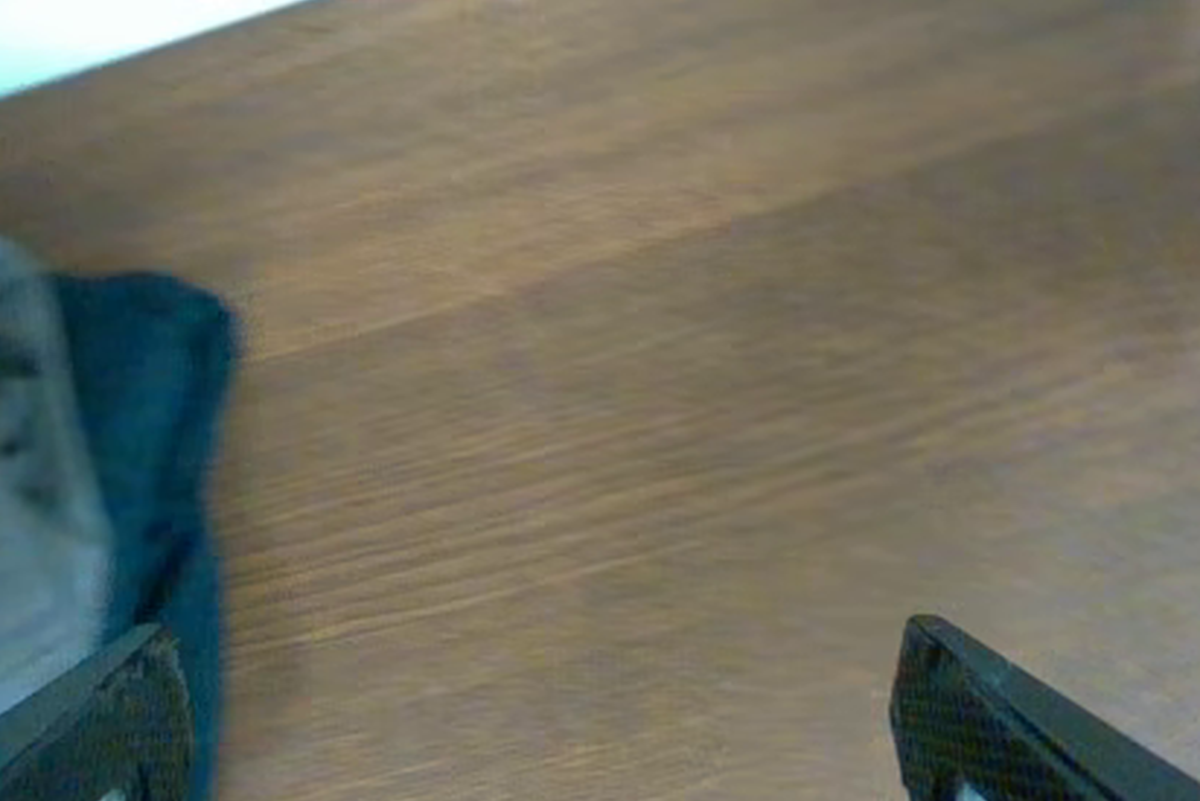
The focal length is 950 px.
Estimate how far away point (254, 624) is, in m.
0.323
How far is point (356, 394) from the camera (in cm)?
34.1
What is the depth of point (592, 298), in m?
0.342
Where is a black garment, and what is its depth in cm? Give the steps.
Location: (147, 324)
Edge pixels: (140, 274), (214, 761)
Apparent size = sqrt((214 - 140)^2 + (761 - 274)^2) = 493 px
Actual size ≈ 16.4 cm
Distance = focal length * actual size / apparent size = 950 * 16.4 / 493 = 31.6 cm
